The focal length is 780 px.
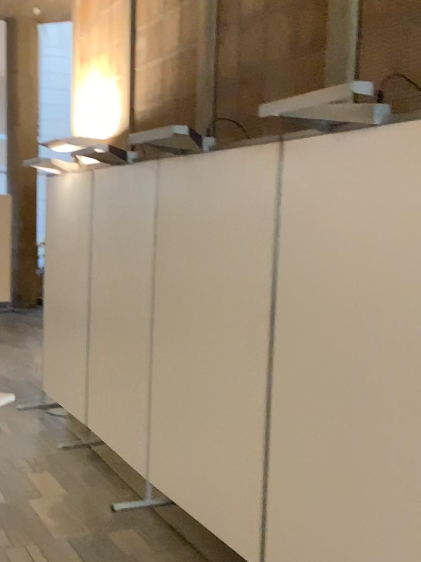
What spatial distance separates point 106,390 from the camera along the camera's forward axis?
4.89 metres

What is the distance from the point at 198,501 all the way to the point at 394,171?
2.06 meters

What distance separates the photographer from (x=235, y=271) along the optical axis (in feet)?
11.5

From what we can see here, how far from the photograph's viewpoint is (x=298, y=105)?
2.47 m

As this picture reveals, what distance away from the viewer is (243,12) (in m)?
3.92

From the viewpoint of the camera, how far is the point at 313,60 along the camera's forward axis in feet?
11.1

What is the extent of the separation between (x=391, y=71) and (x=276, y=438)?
1.48 metres

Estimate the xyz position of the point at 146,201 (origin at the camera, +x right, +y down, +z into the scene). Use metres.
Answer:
(-0.35, -0.44, 4.36)

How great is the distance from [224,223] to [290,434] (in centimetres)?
103

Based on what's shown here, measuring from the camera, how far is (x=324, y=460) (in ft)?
9.47

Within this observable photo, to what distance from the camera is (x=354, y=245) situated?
8.99 ft

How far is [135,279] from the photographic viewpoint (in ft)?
14.6

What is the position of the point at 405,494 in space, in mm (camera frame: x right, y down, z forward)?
(612, 668, 2478)

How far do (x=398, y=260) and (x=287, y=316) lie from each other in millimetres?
688

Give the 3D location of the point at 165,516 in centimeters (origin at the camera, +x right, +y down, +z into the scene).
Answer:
(-25, 128, 425)

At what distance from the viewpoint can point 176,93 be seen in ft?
15.1
